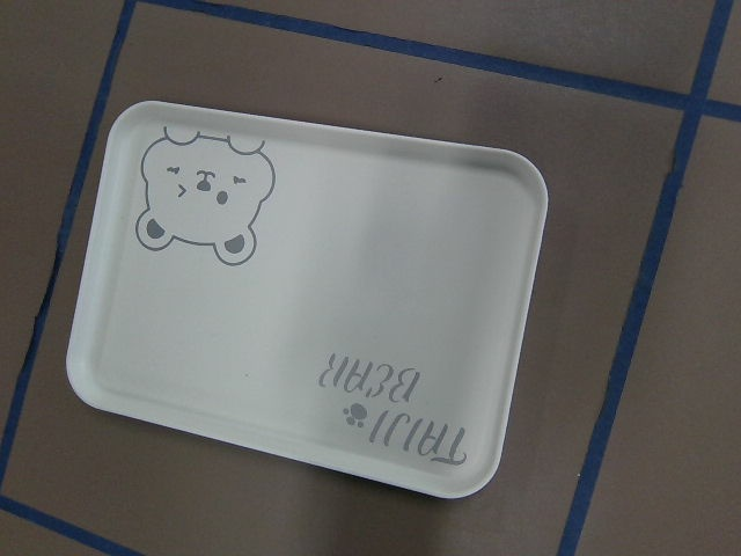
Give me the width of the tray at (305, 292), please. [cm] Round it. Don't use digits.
thirty-one centimetres
